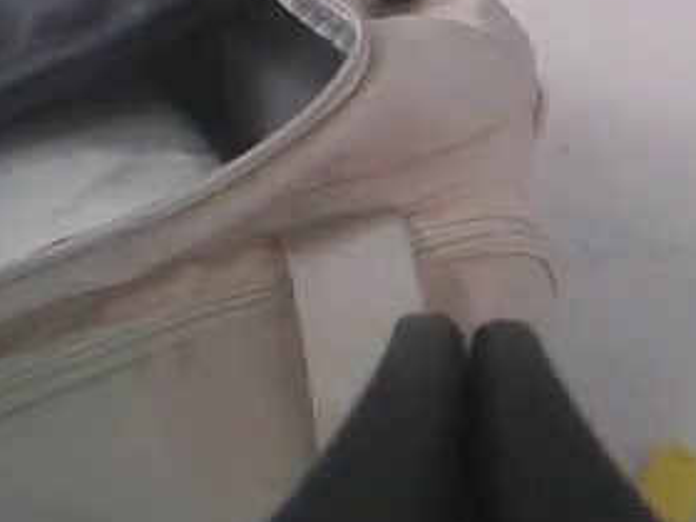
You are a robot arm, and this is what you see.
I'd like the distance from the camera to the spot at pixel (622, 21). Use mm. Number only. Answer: 731
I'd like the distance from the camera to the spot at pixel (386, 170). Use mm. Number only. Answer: 407
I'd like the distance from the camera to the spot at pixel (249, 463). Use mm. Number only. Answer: 402
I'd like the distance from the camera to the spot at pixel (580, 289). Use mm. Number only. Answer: 569
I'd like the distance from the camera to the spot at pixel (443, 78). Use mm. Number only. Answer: 407
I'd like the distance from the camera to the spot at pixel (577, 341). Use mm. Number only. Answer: 547
